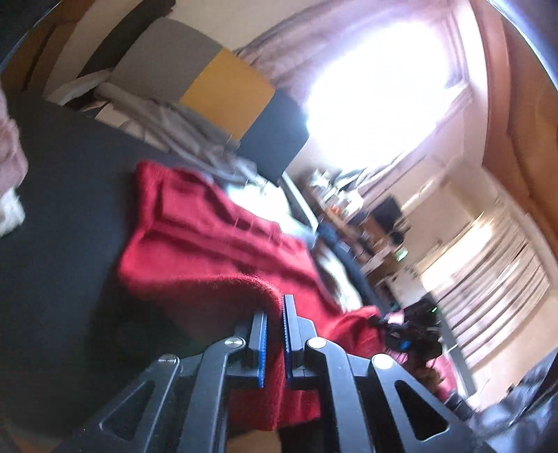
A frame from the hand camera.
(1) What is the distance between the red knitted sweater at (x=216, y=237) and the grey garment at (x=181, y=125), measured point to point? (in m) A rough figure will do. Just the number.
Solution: 0.62
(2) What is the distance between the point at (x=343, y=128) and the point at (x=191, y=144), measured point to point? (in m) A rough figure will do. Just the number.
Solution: 1.20
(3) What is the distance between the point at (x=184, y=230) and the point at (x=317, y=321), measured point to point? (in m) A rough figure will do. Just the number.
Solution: 0.30
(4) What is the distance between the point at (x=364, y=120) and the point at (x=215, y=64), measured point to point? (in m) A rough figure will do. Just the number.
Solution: 1.18
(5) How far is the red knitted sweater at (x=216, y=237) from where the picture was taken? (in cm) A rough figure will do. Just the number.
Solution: 33
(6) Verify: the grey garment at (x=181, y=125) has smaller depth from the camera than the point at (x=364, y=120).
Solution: yes
